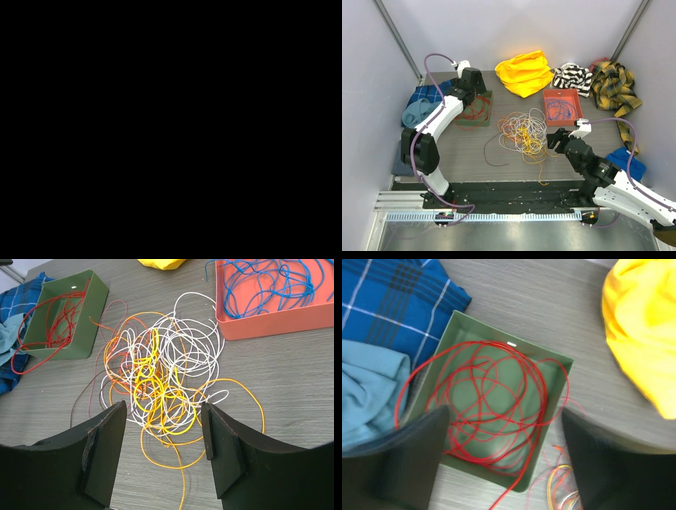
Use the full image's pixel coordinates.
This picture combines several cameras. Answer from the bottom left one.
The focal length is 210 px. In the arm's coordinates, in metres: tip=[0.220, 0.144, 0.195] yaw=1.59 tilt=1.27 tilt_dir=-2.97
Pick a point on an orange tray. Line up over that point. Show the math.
Orange tray: at (271, 316)
Going straight down, the gripper lands at: (218, 436)
Gap right in the image ≈ 0.095 m
Gap up in the image ≈ 0.146 m
Image right, in the arm's axes = (cos(yaw), sin(yaw)) = (cos(1.59), sin(1.59)) = (-0.019, 1.000)
Image up, in the arm's axes = (-sin(yaw), cos(yaw)) = (-1.000, -0.019)
Move = gap right * image right + gap up * image up = 0.095 * (-0.019, 1.000) + 0.146 * (-1.000, -0.019) = (-0.148, 0.092) m
Goal = tip + move = (0.220, 0.144) + (-0.148, 0.092) = (0.072, 0.236) m
Length of the move = sqrt((-0.148)^2 + 0.092^2) = 0.174 m
Lined up already (within 0.02 m)? 0.174 >= 0.02, so no
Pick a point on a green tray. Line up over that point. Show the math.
Green tray: at (89, 321)
Going straight down, the gripper lands at: (218, 436)
Gap right in the image ≈ -0.263 m
Gap up in the image ≈ 0.259 m
Image right, in the arm's axes = (cos(yaw), sin(yaw)) = (cos(1.59), sin(1.59)) = (-0.019, 1.000)
Image up, in the arm's axes = (-sin(yaw), cos(yaw)) = (-1.000, -0.019)
Move = gap right * image right + gap up * image up = -0.263 * (-0.019, 1.000) + 0.259 * (-1.000, -0.019) = (-0.254, -0.268) m
Goal = tip + move = (0.220, 0.144) + (-0.254, -0.268) = (-0.034, -0.124) m
Length of the move = sqrt((-0.254)^2 + (-0.268)^2) = 0.369 m
Lined up already (within 0.02 m)? 0.369 >= 0.02, so no
